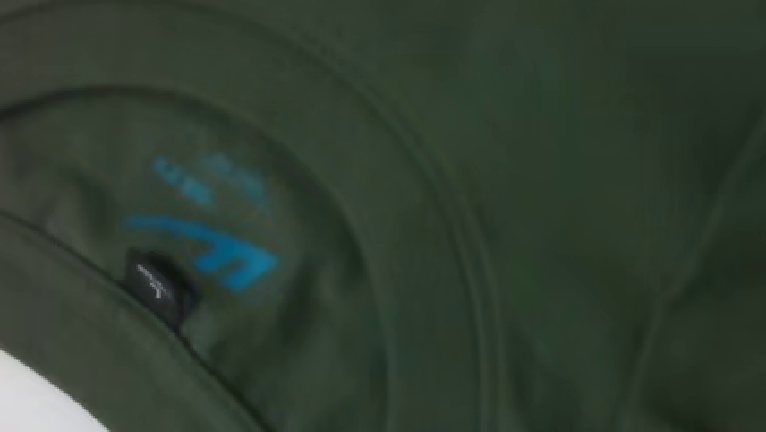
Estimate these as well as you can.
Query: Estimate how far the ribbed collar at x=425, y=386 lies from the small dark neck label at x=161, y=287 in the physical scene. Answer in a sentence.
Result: A string stretched from the small dark neck label to the ribbed collar would measure 6.3 cm.
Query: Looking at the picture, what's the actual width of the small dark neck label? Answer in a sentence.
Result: In reality, the small dark neck label is 1.1 cm wide.
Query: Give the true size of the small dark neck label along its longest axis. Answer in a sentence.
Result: The estimated length of the small dark neck label is 2.0 cm.
